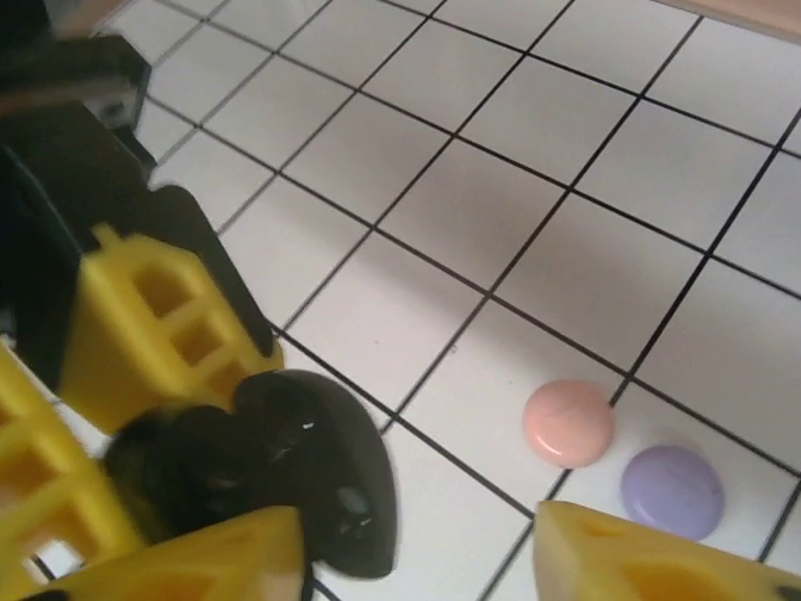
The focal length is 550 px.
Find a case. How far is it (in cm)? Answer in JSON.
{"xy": [300, 464], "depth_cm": 10.1}
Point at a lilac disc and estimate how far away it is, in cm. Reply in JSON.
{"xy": [674, 491], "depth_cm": 27.8}
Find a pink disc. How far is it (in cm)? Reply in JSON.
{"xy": [569, 422], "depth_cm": 30.1}
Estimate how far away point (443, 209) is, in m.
0.397
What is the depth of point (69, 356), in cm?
10.6
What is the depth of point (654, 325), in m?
0.336
